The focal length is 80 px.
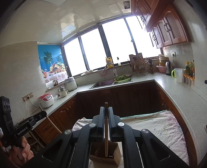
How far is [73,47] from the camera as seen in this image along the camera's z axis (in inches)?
79.12

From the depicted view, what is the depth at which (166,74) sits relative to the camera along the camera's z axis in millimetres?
1008

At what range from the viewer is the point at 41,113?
15.8 centimetres

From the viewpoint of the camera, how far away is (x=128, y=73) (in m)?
1.601

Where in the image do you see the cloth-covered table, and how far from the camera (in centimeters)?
(161, 124), 37.7 centimeters

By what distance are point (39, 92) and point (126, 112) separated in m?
1.770

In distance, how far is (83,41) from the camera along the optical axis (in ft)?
6.212

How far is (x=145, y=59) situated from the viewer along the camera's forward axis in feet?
4.408

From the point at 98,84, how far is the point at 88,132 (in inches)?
66.89

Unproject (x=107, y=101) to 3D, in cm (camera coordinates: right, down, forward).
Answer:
(3.9, 23.1, 141.1)

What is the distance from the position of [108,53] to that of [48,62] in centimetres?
157.2

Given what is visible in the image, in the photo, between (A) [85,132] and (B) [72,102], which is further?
(B) [72,102]

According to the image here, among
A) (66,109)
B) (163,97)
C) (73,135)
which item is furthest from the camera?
(66,109)

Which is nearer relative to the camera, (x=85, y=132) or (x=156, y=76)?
(x=85, y=132)

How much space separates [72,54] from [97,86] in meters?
1.344

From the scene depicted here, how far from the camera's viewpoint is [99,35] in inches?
67.09

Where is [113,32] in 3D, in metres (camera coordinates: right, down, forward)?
(0.198, -1.363, 1.592)

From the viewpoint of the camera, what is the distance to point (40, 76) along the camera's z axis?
1.271 metres
